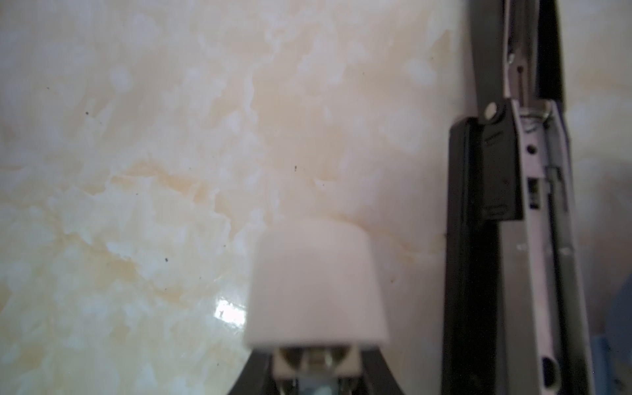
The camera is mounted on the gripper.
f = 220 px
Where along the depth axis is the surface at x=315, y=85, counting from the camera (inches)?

I'd estimate 4.8 inches.

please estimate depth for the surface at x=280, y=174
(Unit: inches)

Close to 4.6 inches.

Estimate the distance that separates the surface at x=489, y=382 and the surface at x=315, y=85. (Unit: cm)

It's about 14.7 centimetres.

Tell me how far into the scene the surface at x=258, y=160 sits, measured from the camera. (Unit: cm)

I'd say 11.9 centimetres.

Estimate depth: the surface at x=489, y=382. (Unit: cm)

About 8.6 centimetres from the camera.

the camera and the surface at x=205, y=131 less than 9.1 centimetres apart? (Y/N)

N

